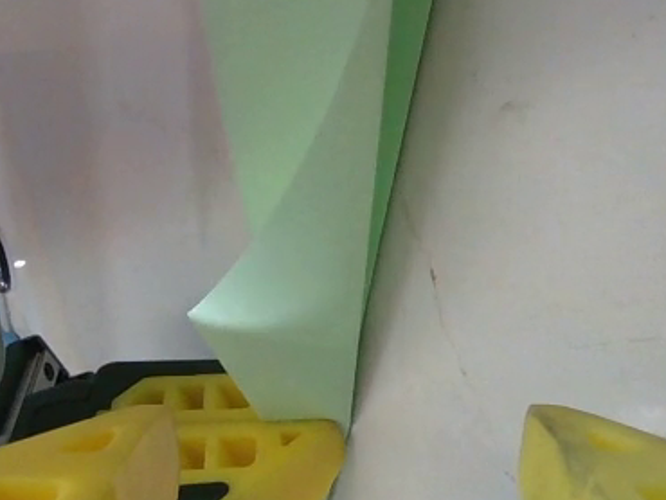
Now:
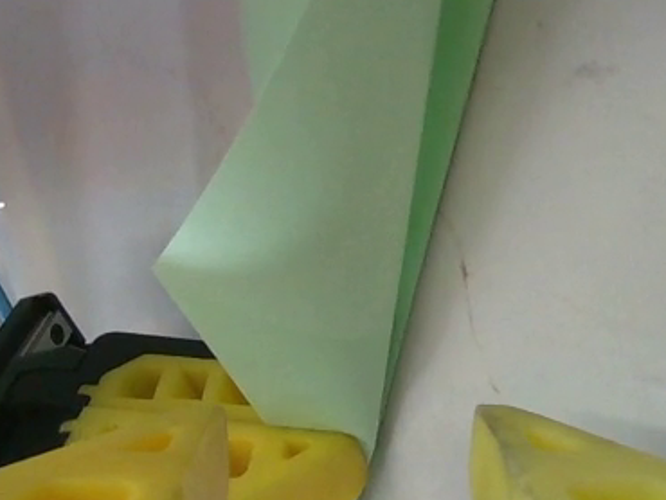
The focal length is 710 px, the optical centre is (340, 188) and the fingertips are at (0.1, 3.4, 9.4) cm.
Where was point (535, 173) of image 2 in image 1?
[480, 189]
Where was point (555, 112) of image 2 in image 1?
[490, 139]
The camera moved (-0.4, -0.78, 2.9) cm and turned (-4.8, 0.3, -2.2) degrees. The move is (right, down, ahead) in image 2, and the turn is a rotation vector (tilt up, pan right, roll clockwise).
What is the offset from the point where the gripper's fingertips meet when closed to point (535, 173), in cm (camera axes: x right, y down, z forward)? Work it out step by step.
In image 1: (480, 189)
Lens distortion: small
Without the rotation = (480, 189) rotated by (4.8, -0.3, 2.2) degrees = (478, 135)
Shift in x = 478 − 535 = -57 px
Pixels from centre = 478 − 340 = 138 px
Depth = (focal length × move right − pixels from centre × move ahead) / shift = (710 × (-0.4) − 138 × 2.9) / (-57) = (-284 − 400.2) / (-57) = -684.2 / (-57) = 12.0 cm
Right of the camera = (x − centre x) × depth / focal length = (535 − 340) × 12.0 / 710 = 3.3 cm
Down from the camera = (y − centre y) × depth / focal length = (173 − 188) × 12.0 / 710 = -0.3 cm
Offset = (right, down, depth) − fingertips = (3.3, -0.3, 12.0) − (0.1, 3.4, 9.4) = (3.2, -3.7, 2.6) cm
Is that point where the fingertips would close? no
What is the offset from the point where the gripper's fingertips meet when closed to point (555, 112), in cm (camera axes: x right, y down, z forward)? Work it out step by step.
In image 1: (490, 139)
Lens distortion: small
Without the rotation = (490, 139) rotated by (4.8, -0.3, 2.2) degrees = (490, 85)
Shift in x = 490 − 555 = -65 px
Pixels from centre = 490 − 340 = 150 px
Depth = (focal length × move right − pixels from centre × move ahead) / shift = (710 × (-0.4) − 150 × 2.9) / (-65) = (-284 − 435) / (-65) = -719 / (-65) = 11.1 cm
Right of the camera = (x − centre x) × depth / focal length = (555 − 340) × 11.1 / 710 = 3.4 cm
Down from the camera = (y − centre y) × depth / focal length = (112 − 188) × 11.1 / 710 = -1.2 cm
Offset = (right, down, depth) − fingertips = (3.4, -1.2, 11.1) − (0.1, 3.4, 9.4) = (3.3, -4.6, 1.7) cm
Is that point where the fingertips would close? no
